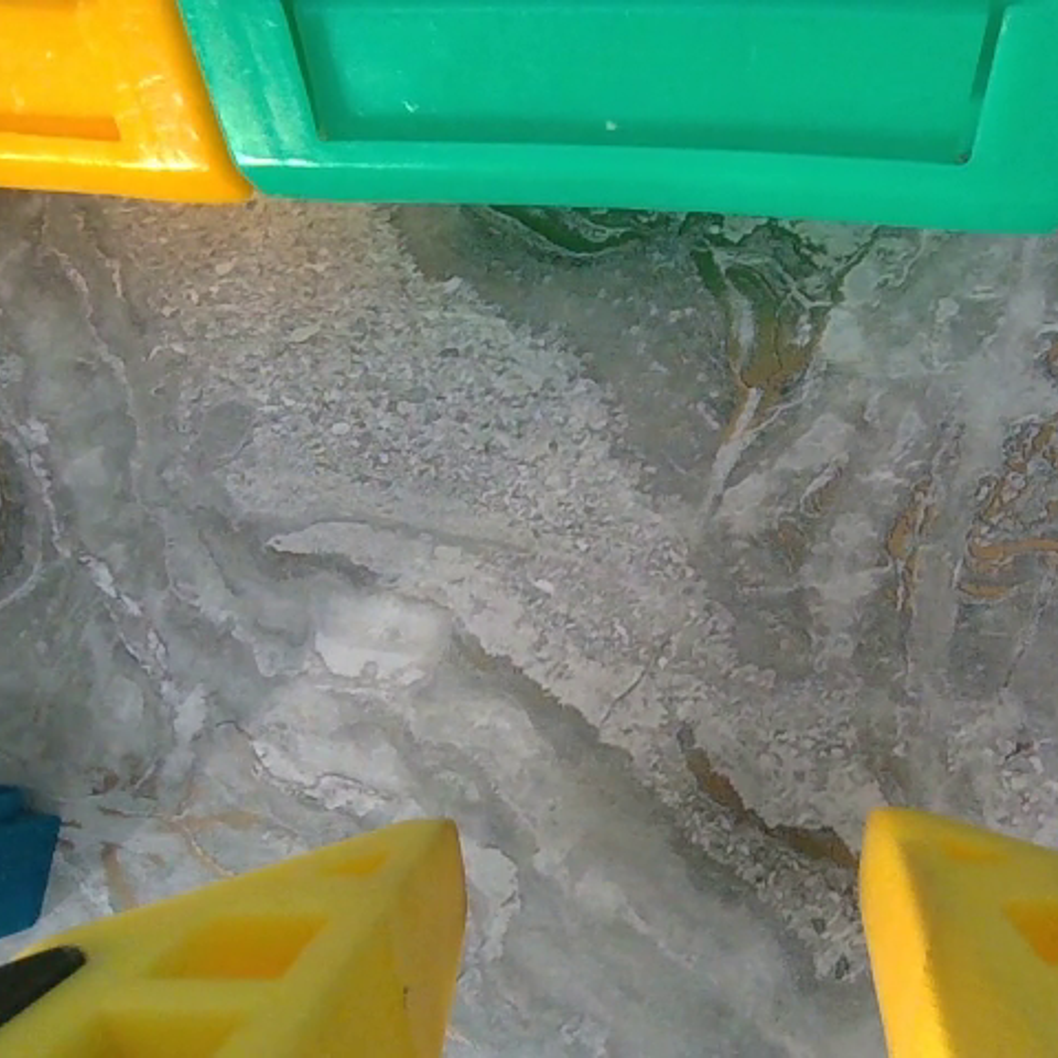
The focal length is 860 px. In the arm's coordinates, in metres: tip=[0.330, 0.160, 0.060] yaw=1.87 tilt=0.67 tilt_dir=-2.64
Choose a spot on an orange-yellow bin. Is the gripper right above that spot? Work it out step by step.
Orange-yellow bin: pixel (69, 93)
Going straight down, the gripper lands at: (707, 810)
Gap right in the image ≈ -0.088 m
Gap up in the image ≈ 0.108 m
Image right, in the arm's axes = (cos(yaw), sin(yaw)) = (cos(1.87), sin(1.87)) = (-0.295, 0.956)
Image up, in the arm's axes = (-sin(yaw), cos(yaw)) = (-0.956, -0.295)
Move = gap right × image right + gap up × image up = -0.088 × (-0.295, 0.956) + 0.108 × (-0.956, -0.295) = (-0.077, -0.116) m
New position = tip + move = (0.330, 0.160) + (-0.077, -0.116) = (0.253, 0.044) m
Length of the move = √((-0.077)² + (-0.116)²) = 0.139 m
Lined up (within 0.02 m)? 0.139 ≥ 0.02, so no
